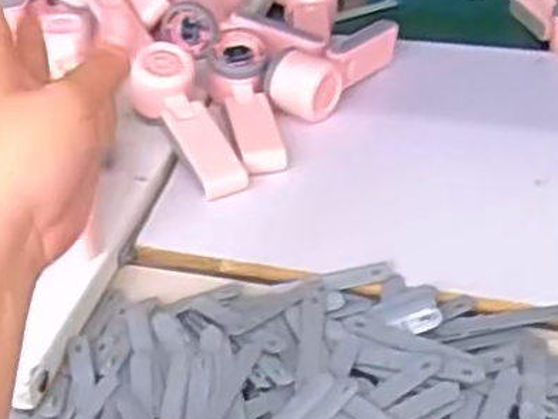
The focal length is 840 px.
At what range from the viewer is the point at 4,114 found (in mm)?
369

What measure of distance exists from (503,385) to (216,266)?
22.9 cm

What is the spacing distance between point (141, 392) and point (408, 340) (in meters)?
0.184

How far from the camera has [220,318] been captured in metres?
0.593

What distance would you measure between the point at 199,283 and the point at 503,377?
0.232 m

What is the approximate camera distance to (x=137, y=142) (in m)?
0.748

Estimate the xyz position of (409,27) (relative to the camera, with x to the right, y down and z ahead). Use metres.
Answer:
(0.164, -0.231, 1.138)

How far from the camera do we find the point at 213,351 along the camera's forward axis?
22.30 inches

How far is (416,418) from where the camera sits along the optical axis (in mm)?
527

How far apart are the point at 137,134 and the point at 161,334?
0.239 metres

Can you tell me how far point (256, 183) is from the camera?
0.712m

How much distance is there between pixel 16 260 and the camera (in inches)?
13.96

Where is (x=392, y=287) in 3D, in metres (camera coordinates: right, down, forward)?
(0.081, 0.058, 0.624)

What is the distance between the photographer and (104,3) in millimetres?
871

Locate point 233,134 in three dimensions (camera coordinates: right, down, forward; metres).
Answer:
(-0.042, -0.066, 0.760)

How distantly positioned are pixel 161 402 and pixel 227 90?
1.154ft

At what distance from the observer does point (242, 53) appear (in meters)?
0.807

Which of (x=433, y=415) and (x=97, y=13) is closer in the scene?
(x=433, y=415)

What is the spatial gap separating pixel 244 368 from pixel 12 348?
9.00 inches
